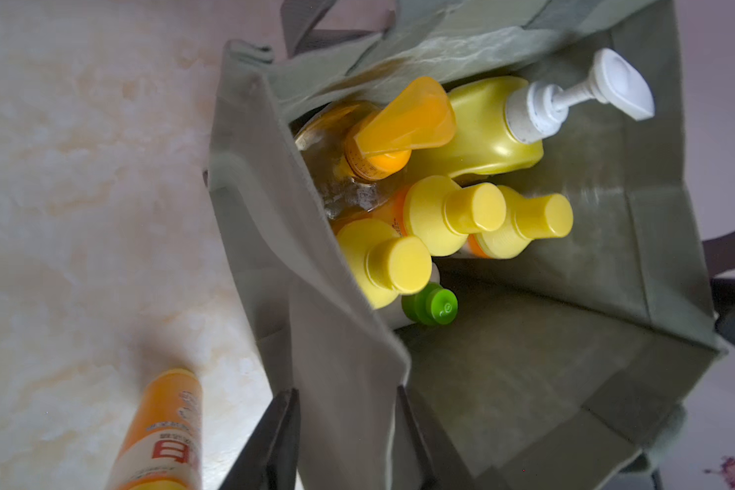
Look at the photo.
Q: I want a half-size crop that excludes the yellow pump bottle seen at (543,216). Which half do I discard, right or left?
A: right
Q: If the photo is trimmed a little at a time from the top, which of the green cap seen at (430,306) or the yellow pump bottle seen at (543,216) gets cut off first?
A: the yellow pump bottle
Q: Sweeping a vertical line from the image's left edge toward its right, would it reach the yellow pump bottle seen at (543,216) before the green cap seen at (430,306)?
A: no
